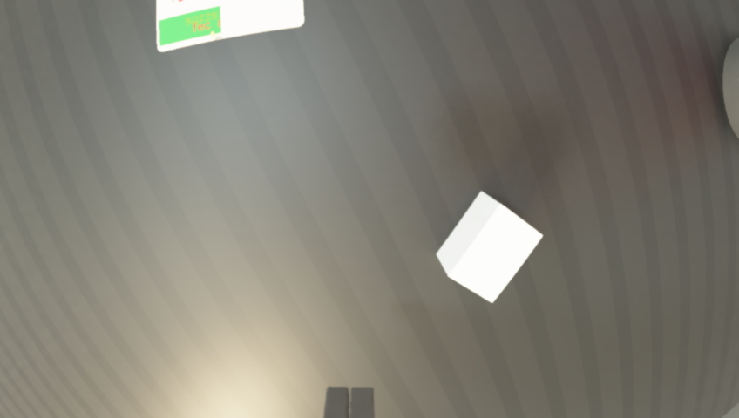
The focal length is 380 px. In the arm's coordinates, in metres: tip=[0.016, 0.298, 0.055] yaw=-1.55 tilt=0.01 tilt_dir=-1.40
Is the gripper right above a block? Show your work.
Block: pixel (487, 247)
Where the gripper would land: (352, 286)
Offset right in the picture: about 0.068 m
Offset up in the picture: about 0.036 m
Picture right, in the arm's axes = (cos(yaw), sin(yaw)) = (cos(-1.55), sin(-1.55)) = (0.021, -1.000)
Picture up, in the arm's axes = (-sin(yaw), cos(yaw)) = (1.000, 0.021)
Move = offset right * picture right + offset up * picture up = 0.068 * (0.021, -1.000) + 0.036 * (1.000, 0.021) = (0.037, -0.067) m
Target = tip + move = (0.016, 0.298) + (0.037, -0.067) = (0.053, 0.231) m
Length of the move = sqrt(0.037^2 + (-0.067)^2) = 0.077 m
Lined up (within 0.02 m)? 0.077 >= 0.02, so no
